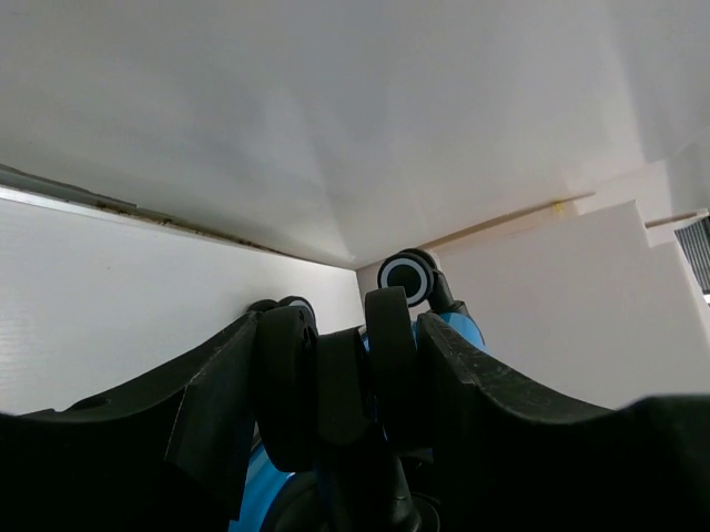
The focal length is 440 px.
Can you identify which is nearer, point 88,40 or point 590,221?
point 88,40

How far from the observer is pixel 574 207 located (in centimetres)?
72.7

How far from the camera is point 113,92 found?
0.20 m

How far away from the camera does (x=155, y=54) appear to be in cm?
18.3

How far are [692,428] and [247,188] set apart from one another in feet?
1.13

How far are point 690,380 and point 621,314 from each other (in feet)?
0.43

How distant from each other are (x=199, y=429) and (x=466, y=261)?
718 millimetres

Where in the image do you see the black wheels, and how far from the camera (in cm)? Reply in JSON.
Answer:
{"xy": [388, 344], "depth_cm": 12.2}

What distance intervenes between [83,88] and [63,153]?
64 millimetres

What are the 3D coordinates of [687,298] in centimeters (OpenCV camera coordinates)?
(49.6, 4.0, 64.7)

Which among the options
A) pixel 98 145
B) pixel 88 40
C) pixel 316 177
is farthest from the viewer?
pixel 316 177

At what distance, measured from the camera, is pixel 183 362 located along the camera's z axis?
97 mm

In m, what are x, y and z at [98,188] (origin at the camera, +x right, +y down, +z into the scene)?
(-0.175, -0.056, 0.290)

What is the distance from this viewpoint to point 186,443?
0.08 m

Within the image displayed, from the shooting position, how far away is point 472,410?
0.08 meters

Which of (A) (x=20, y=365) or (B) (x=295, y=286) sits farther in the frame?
(B) (x=295, y=286)

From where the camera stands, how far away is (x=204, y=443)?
8.8 cm

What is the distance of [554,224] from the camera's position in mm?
723
